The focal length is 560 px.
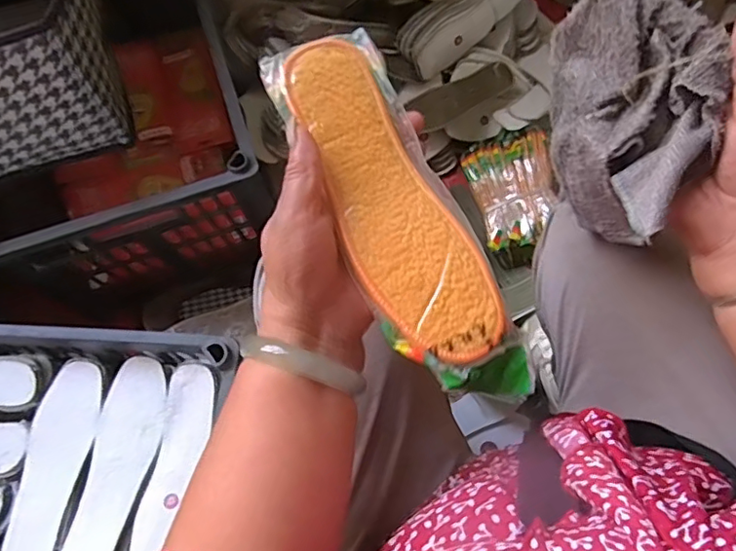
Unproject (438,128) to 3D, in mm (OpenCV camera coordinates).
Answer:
(120, -243, 930)

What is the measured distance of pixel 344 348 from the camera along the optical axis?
324 mm

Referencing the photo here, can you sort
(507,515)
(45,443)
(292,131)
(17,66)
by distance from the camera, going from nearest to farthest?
(507,515) → (292,131) → (17,66) → (45,443)

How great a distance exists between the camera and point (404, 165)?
0.340 m

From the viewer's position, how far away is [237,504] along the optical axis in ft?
0.904

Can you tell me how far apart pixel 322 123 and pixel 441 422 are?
0.802 feet

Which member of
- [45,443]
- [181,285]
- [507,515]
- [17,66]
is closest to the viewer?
[507,515]

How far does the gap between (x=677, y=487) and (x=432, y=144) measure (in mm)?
768

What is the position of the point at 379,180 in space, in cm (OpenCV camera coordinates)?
(0.8, -5.6, 33.4)

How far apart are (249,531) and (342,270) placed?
0.141 m

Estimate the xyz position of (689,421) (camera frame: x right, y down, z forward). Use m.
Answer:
(0.222, 0.100, 0.366)

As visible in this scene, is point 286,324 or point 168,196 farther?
point 168,196

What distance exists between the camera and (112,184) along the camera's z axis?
3.038 ft

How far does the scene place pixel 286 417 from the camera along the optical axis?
0.294 metres

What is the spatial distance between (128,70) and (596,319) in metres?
0.878

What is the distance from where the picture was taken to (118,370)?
65.4cm

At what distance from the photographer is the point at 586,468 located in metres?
0.264

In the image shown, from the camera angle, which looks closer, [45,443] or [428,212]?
[428,212]

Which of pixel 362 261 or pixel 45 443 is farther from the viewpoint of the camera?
pixel 45 443

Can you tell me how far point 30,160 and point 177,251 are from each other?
203 mm

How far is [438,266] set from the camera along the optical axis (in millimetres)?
326

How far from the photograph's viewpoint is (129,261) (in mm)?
790

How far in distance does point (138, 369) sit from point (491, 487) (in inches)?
18.37
